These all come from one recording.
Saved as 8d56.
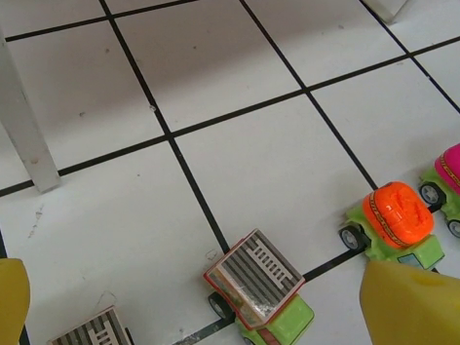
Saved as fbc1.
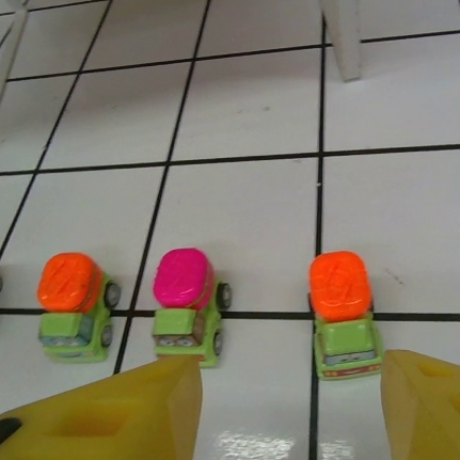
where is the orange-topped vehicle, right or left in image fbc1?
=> right
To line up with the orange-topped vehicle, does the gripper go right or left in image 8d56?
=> right
